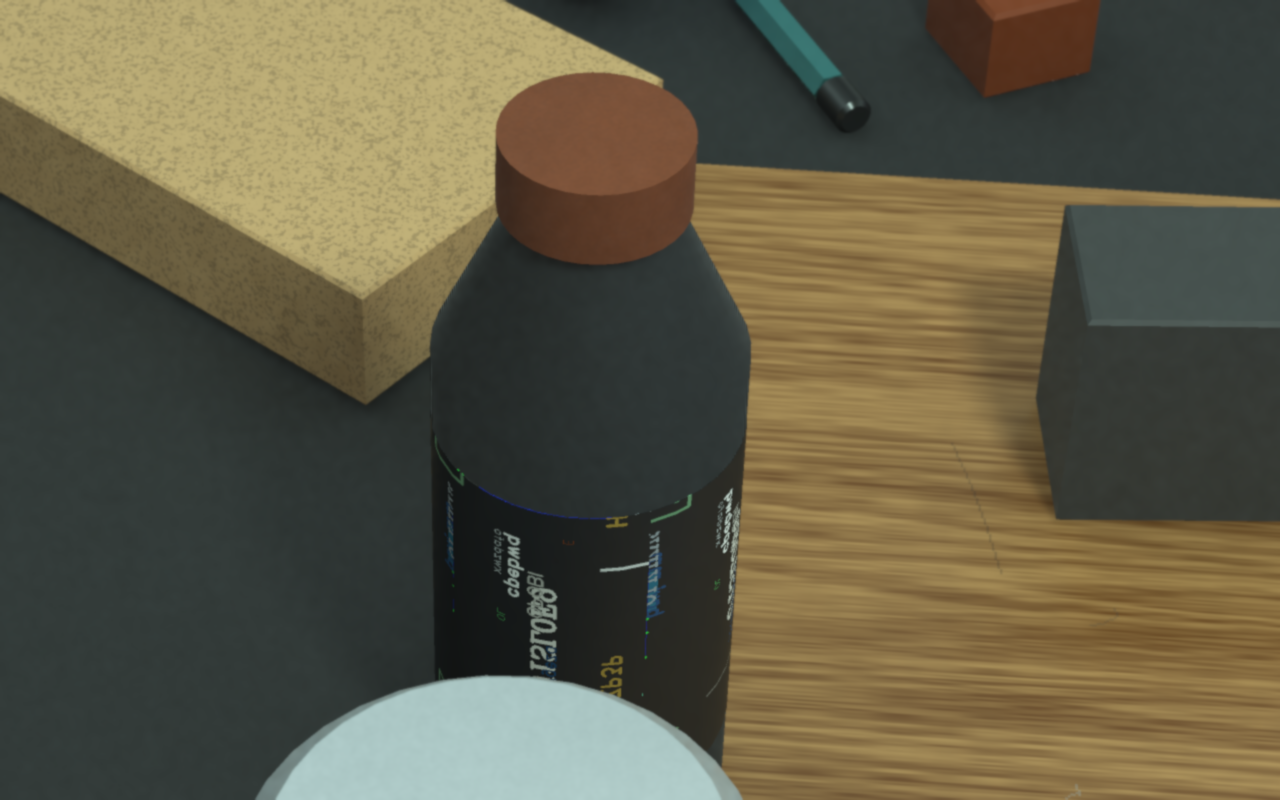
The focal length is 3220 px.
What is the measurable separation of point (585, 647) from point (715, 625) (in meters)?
0.026

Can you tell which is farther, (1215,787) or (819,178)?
(819,178)

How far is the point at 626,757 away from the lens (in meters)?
0.407

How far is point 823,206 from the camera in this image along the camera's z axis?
2.244ft

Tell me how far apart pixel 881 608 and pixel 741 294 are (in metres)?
0.092

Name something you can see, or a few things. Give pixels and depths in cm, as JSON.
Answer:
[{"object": "bottle", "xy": [591, 415], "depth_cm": 48.4}]

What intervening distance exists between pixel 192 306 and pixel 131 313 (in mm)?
12

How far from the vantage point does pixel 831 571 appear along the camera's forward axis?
0.603 m

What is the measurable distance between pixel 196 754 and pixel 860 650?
0.121m

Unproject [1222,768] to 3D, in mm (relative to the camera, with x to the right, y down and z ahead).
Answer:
(103, 65, 569)

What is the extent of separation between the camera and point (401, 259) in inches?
24.48

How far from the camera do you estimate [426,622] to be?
23.32 inches

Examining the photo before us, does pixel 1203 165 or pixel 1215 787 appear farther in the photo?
pixel 1203 165

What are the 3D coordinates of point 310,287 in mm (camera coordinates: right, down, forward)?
(-64, -22, 623)

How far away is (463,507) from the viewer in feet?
1.658

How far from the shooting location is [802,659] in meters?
0.585

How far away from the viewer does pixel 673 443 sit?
489 millimetres

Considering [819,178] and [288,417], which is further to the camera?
[819,178]
